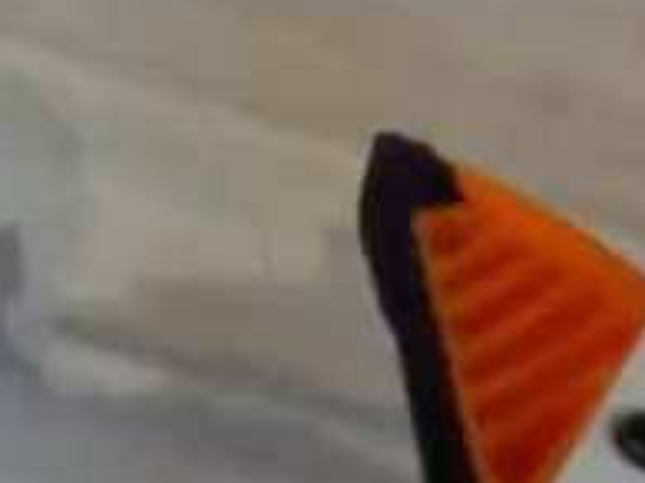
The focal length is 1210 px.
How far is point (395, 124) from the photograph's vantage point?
419 mm

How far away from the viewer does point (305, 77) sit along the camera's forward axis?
0.413 meters

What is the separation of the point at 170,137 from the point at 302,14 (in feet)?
0.203

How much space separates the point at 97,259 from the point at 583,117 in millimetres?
170

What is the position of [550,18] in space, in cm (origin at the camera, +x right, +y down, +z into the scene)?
(7.5, -7.7, 43.2)

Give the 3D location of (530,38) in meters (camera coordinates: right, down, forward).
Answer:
(0.069, -0.070, 0.430)

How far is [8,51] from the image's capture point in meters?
0.391

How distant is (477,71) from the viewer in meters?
0.426

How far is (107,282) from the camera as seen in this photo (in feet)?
1.297

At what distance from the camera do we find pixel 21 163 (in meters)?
0.391

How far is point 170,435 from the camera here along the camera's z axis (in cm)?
39.8

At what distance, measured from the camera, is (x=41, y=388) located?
38.9cm

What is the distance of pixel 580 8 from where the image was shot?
1.426 ft

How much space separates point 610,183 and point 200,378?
15.2cm

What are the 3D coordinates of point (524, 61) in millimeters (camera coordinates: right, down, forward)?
(66, -62, 429)
